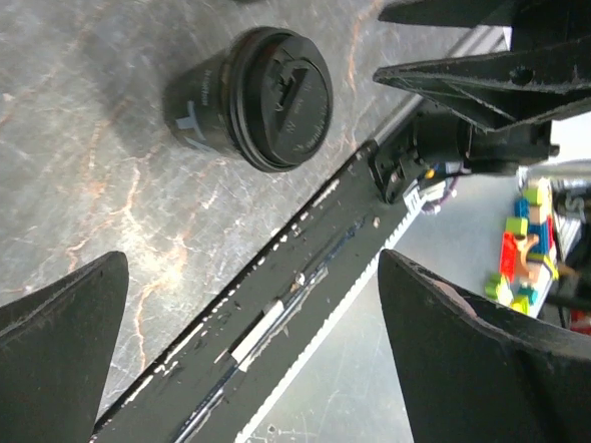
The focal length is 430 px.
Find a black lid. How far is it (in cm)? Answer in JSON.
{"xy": [285, 82], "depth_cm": 26.1}
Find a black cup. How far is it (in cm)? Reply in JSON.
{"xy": [247, 106], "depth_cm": 24.7}
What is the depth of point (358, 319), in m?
0.497
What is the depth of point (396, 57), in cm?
51.5
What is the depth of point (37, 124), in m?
0.275
